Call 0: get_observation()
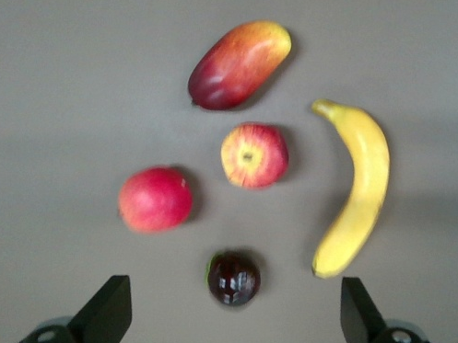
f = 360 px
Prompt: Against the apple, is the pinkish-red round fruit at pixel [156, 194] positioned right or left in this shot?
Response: left

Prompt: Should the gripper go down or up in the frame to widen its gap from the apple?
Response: down

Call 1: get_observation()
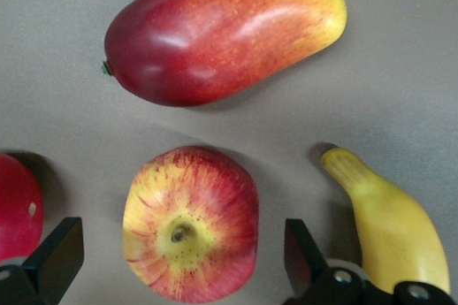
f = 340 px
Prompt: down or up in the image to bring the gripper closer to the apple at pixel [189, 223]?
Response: up

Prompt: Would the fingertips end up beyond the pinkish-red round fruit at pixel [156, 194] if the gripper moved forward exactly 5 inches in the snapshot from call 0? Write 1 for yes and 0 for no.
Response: 0

